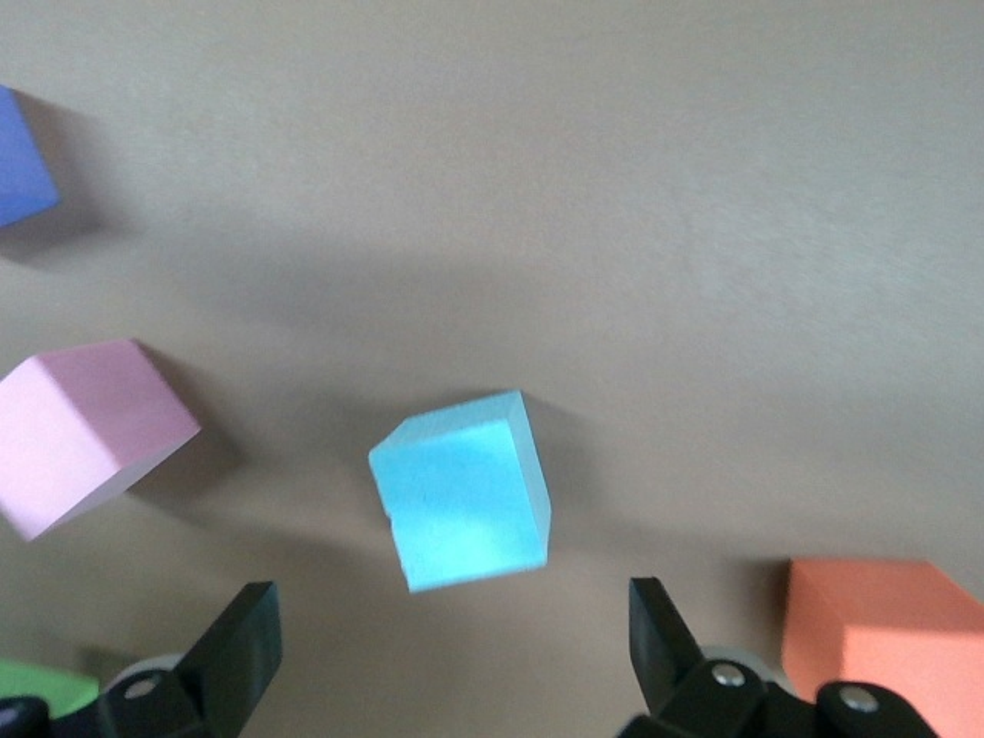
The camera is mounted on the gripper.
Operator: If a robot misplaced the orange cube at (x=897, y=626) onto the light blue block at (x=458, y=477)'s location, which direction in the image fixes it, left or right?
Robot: right
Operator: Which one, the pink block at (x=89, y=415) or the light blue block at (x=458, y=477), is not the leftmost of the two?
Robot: the light blue block
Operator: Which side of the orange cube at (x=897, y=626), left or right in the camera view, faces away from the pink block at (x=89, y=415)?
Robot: right
